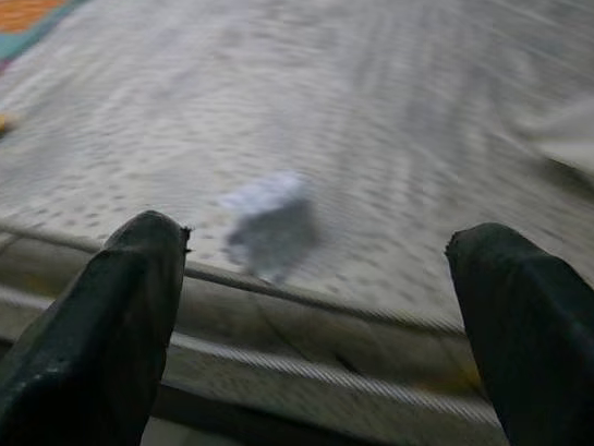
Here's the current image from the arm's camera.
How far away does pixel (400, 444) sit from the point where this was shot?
0.460 m
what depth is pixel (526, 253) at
0.079 m
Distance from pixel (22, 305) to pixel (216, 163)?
0.244 m
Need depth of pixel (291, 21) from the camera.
0.683 m
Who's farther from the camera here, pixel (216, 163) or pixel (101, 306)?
pixel (216, 163)
